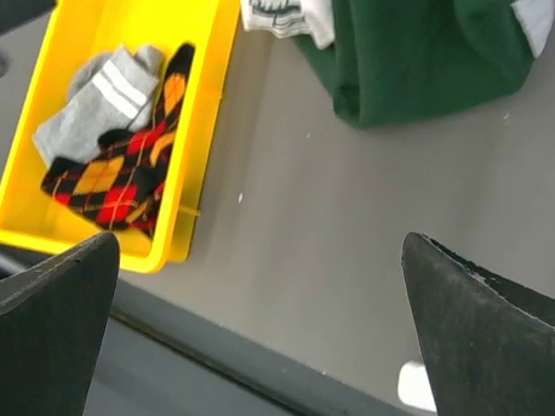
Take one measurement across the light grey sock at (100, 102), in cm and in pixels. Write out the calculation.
Physical size ≈ 16.9 cm
Edges: (35, 144), (161, 64)
Apparent size = √((161 - 35)² + (144 - 64)²) = 149 px
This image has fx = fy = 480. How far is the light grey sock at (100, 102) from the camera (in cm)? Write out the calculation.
Depth = focal length · physical size / apparent size = 480 · 16.9 / 149 = 54.4 cm
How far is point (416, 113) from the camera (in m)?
0.36
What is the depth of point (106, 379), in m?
0.47
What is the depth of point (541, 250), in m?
0.34
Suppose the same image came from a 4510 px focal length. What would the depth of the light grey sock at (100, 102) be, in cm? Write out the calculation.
Depth = focal length · physical size / apparent size = 4510 · 16.9 / 149 = 511.5 cm
